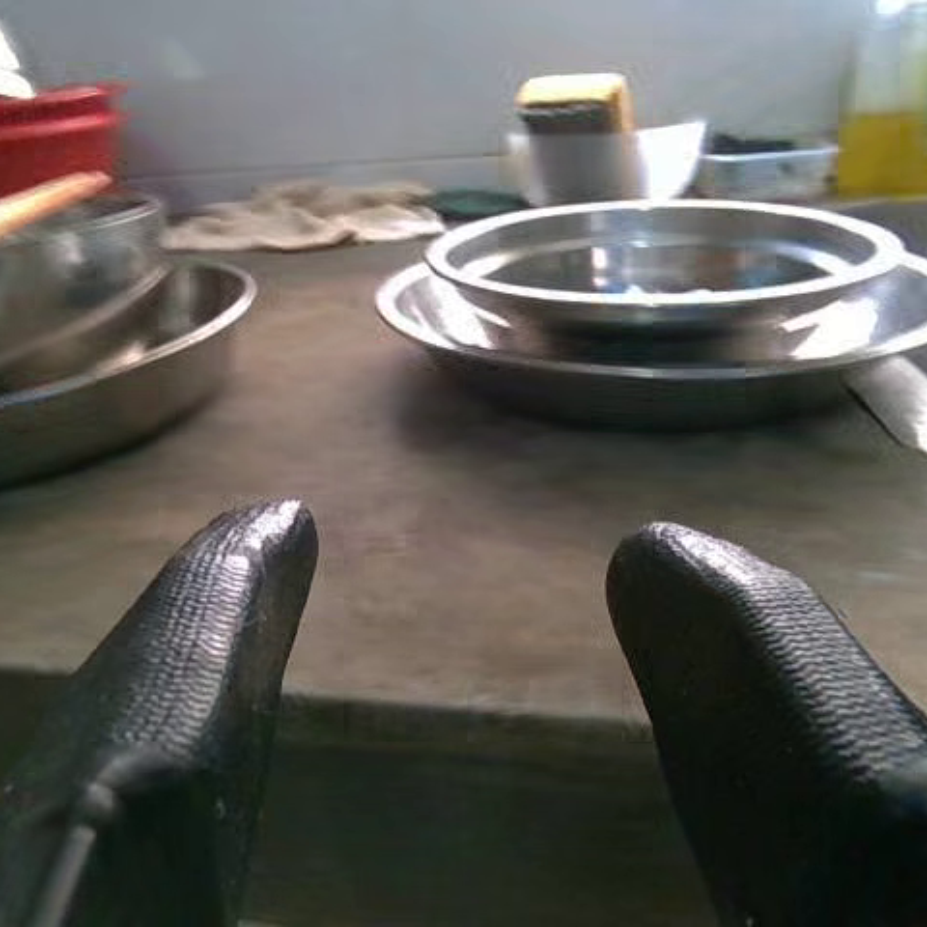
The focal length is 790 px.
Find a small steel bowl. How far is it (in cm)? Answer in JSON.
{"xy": [700, 265], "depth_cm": 29.7}
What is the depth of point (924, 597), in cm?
15.5
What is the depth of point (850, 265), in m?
0.25
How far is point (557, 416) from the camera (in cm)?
24.1
